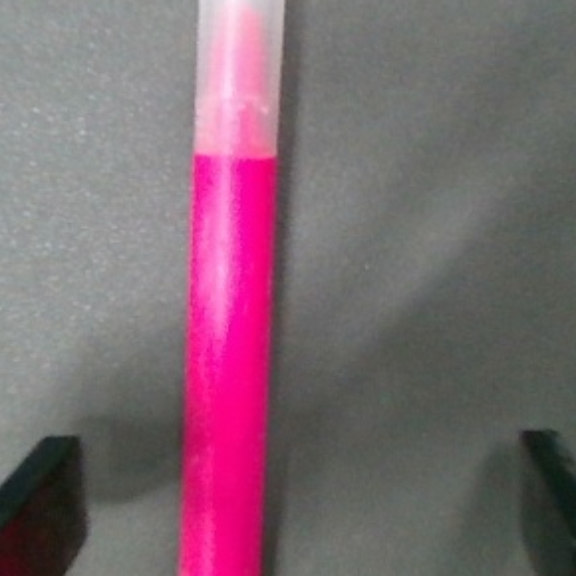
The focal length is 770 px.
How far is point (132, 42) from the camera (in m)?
0.149
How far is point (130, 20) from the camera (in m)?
0.149
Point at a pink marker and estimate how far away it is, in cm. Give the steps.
Position in the image: (229, 304)
Edges: (188, 303), (271, 306)
Apparent span = sqrt((271 - 188)**2 + (306 - 303)**2) = 83 px
True span ~ 1.6 cm
Depth = focal length * true span / apparent span = 770 * 1.6 / 83 = 14.8 cm
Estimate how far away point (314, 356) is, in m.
0.158
